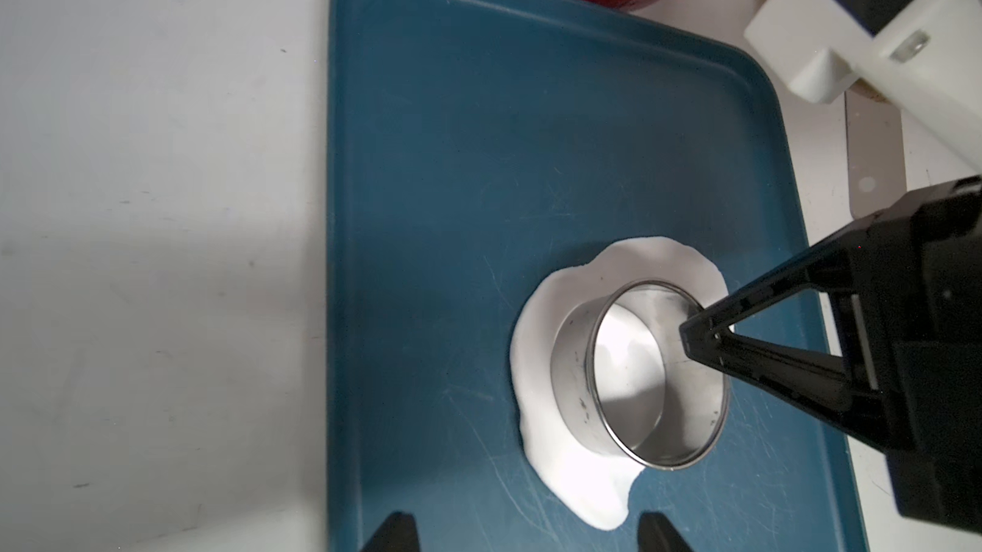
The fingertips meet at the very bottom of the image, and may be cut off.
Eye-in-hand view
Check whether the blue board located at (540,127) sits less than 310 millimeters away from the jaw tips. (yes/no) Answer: Yes
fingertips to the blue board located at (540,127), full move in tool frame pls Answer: 5 millimeters right / 65 millimeters up / 157 millimeters forward
